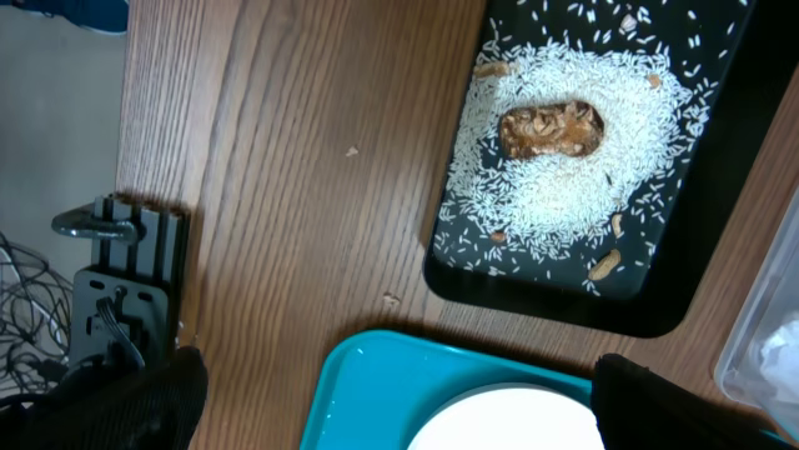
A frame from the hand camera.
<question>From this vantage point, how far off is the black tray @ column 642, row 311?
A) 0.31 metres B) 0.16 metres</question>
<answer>A)</answer>
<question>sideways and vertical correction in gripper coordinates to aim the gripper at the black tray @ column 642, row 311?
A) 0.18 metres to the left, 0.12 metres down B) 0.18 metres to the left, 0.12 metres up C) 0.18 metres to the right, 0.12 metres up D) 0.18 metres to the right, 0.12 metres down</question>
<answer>D)</answer>
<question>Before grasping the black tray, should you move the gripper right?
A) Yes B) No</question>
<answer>A)</answer>
